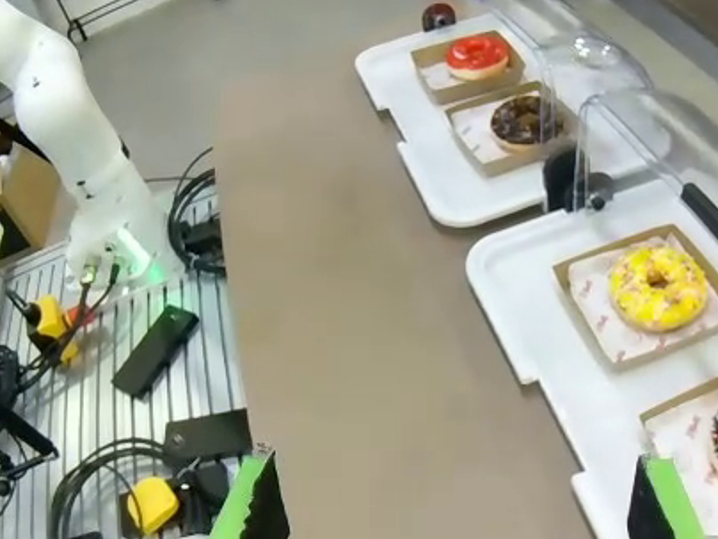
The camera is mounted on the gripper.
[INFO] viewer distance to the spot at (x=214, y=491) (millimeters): 726
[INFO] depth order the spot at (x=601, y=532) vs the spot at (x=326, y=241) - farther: spot at (x=326, y=241)
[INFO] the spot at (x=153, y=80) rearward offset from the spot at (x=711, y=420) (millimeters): 2724
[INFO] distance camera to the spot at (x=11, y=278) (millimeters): 1139
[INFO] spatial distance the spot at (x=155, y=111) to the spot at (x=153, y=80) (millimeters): 349
